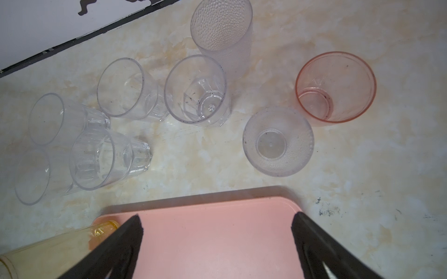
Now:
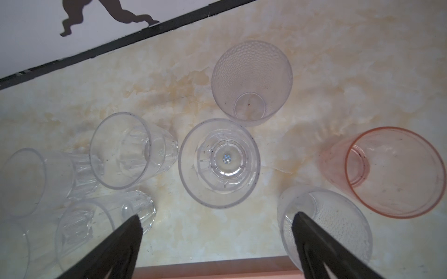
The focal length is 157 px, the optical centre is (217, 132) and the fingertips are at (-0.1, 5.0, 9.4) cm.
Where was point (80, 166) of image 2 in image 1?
[91, 118]
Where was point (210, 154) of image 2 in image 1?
[198, 104]
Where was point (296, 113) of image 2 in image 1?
[273, 67]
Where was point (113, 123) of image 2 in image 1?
[116, 70]
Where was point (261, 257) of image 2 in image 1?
[238, 190]
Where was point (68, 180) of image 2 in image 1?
[81, 123]
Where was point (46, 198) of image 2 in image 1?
[64, 133]
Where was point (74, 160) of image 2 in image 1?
[87, 110]
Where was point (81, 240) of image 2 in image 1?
[90, 177]
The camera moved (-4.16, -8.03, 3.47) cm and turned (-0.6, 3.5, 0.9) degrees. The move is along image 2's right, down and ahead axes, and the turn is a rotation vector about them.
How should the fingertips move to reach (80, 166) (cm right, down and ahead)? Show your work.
In image 1: (91, 118)
Lens distortion: small
With the camera's turn undone = (91, 118) rotated by (0.6, -3.5, -0.9) degrees = (74, 118)
Disparity in y = 118 - 166 = -48 px
Pixels from centre = 118 - 132 = -14 px
Depth = (focal length * move down - pixels from centre * move ahead) / disparity = (157 * (-8.03) - (-14) * 3.47) / (-48) = (-1260.71 - (-48.58)) / (-48) = -1212.13 / (-48) = 25.3 cm
Right of the camera ~ -22.1 cm
Down from the camera ~ 5.1 cm
Offset = (right, down, depth) - fingertips = (-22.1, 5.1, 25.3) - (-0.1, 5.0, 9.4) = (-22.0, 0.1, 15.9) cm
Between the fingers? no
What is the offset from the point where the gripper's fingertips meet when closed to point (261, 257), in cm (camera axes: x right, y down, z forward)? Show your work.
In image 1: (238, 190)
Lens distortion: small
With the camera's turn undone = (238, 190) rotated by (0.6, -3.5, -0.9) degrees = (229, 188)
Disparity in y = 188 - 257 = -69 px
Pixels from centre = 188 - 132 = 56 px
Depth = (focal length * move down - pixels from centre * move ahead) / disparity = (157 * (-8.03) - 56 * 3.47) / (-69) = (-1260.71 - 194.32) / (-69) = -1455.03 / (-69) = 21.1 cm
Right of the camera ~ 5.9 cm
Down from the camera ~ 15.9 cm
Offset = (right, down, depth) - fingertips = (5.9, 15.9, 21.1) - (-0.1, 5.0, 9.4) = (6.0, 10.9, 11.7) cm
Between the fingers? no
